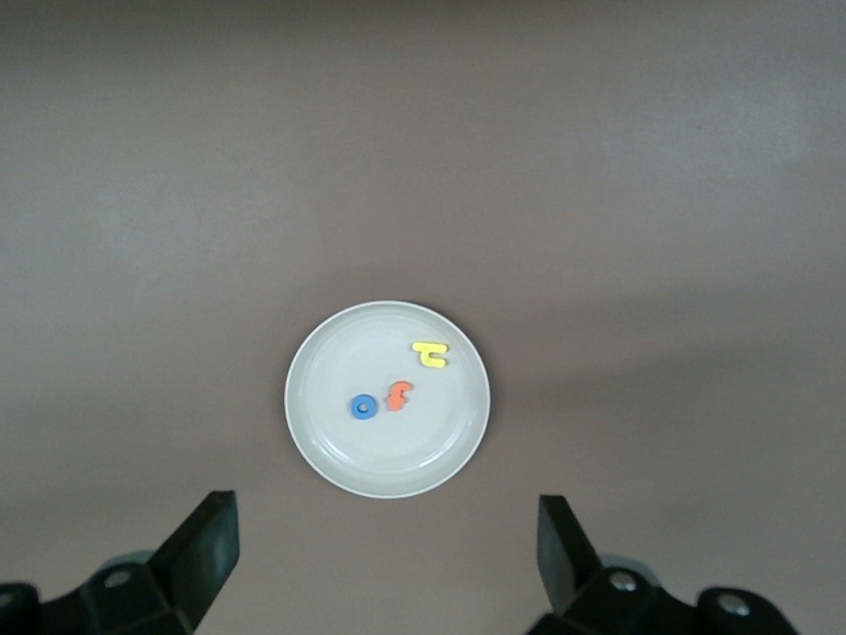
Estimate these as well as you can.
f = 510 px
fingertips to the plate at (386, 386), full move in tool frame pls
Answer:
0.026 m to the left, 0.048 m down, 0.346 m forward
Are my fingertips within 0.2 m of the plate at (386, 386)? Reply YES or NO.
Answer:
NO
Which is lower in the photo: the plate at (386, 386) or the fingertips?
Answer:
the fingertips
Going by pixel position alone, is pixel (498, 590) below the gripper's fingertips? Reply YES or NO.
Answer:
YES
